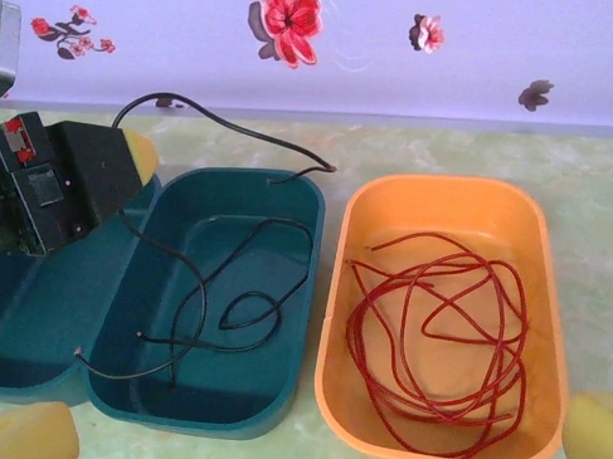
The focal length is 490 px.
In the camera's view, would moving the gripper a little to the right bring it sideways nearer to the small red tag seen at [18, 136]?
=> no
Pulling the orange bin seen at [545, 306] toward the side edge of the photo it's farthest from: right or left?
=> left
